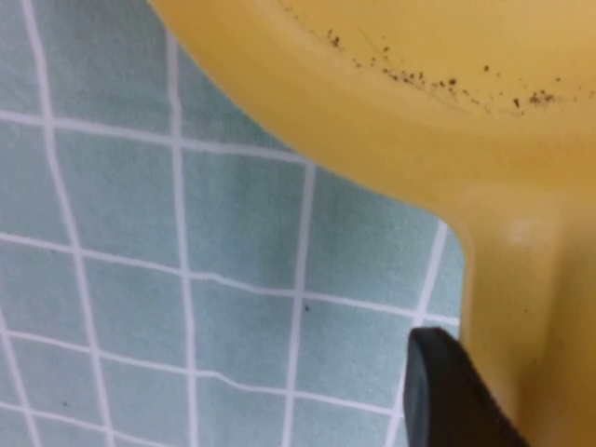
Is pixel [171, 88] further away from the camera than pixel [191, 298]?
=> No
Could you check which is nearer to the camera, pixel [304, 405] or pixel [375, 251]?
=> Pixel [375, 251]
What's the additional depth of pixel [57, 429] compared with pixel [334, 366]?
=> 6.1 centimetres
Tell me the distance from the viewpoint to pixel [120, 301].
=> 21.6 centimetres
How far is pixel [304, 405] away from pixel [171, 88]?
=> 13.3 centimetres
